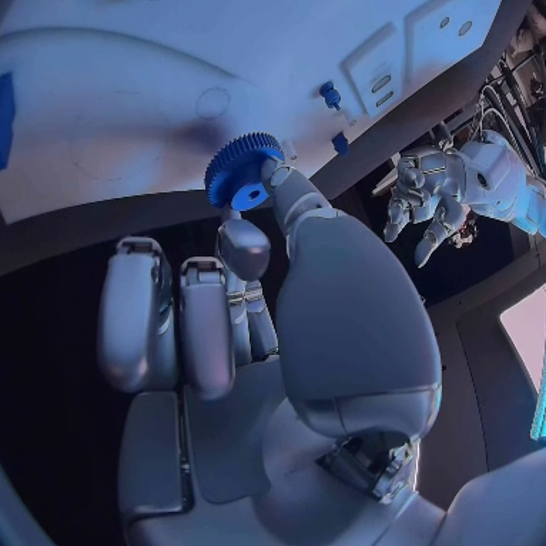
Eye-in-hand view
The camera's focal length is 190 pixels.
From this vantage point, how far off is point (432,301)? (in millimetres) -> 2199 mm.
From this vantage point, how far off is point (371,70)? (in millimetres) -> 113 mm.
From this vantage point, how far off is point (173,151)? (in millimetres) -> 117 mm.
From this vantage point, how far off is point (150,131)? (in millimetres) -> 90 mm.
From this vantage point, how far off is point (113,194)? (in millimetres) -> 113 mm.
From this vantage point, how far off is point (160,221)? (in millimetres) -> 200 mm.
